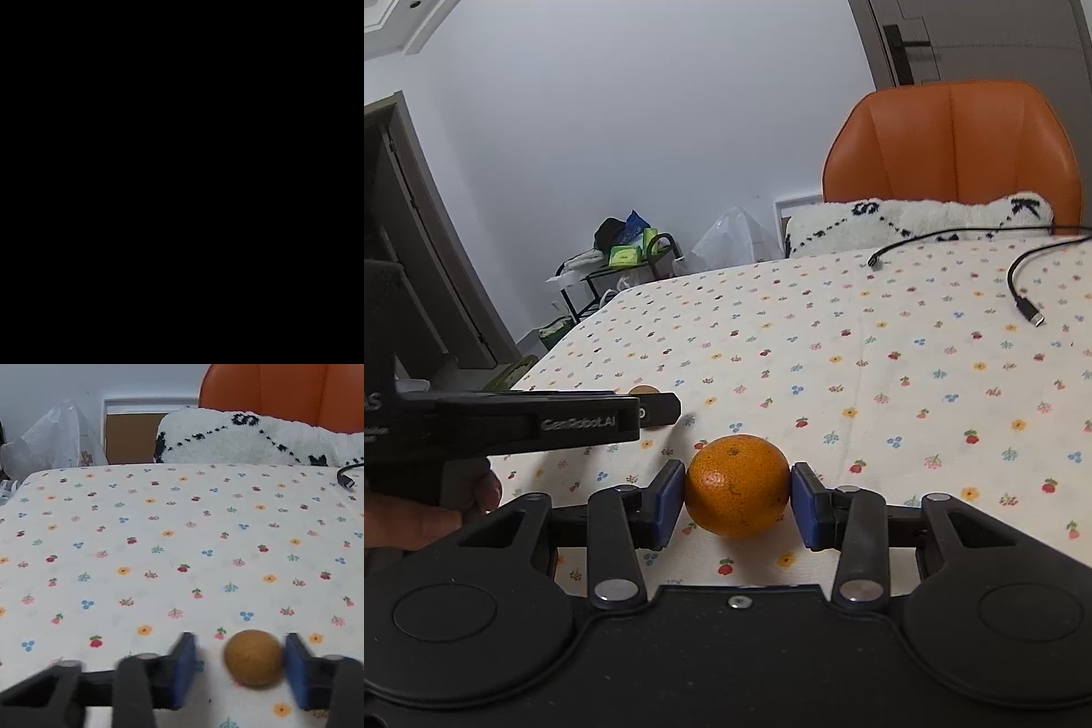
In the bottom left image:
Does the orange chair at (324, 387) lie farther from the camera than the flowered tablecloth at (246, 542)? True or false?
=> True.
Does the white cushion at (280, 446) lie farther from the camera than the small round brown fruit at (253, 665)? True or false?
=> True.
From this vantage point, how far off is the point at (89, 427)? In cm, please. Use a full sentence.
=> The point at (89, 427) has a depth from the camera of 140cm.
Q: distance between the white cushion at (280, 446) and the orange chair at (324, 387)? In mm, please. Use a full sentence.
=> The straight-line distance between the white cushion at (280, 446) and the orange chair at (324, 387) is 205mm.
